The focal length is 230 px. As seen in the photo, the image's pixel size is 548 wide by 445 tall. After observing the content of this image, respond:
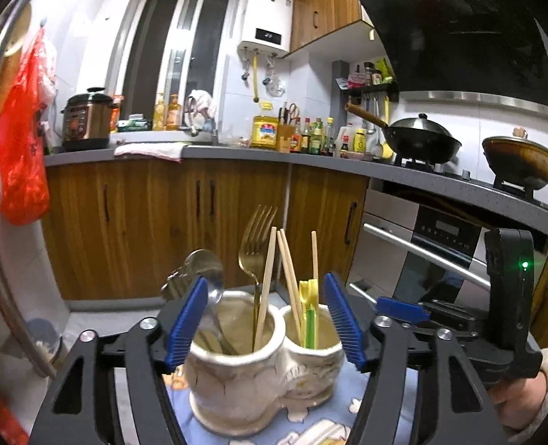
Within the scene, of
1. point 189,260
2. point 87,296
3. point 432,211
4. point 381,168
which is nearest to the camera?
point 189,260

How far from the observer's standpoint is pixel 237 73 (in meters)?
1.311

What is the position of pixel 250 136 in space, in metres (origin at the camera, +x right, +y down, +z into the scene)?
(-0.155, -0.576, 1.427)

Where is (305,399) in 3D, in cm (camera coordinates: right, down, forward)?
(3.8, 20.7, 20.4)

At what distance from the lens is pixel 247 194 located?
1031mm

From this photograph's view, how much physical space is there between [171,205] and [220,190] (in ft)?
0.745

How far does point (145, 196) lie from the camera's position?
82.0 centimetres

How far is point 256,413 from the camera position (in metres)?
0.154

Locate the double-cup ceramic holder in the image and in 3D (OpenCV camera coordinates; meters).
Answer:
(263, 368), at (-0.007, 0.108, 0.142)

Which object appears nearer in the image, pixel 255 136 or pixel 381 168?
pixel 381 168

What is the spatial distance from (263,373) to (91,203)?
0.950m

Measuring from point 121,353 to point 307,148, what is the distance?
1359 millimetres

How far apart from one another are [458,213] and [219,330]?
0.605 metres

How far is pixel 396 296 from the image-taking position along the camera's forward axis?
1.944ft

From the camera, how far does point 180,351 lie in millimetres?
71

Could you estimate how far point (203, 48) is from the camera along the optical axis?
1279 millimetres

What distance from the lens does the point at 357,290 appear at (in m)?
0.678

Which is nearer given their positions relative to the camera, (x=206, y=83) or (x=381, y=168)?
(x=381, y=168)
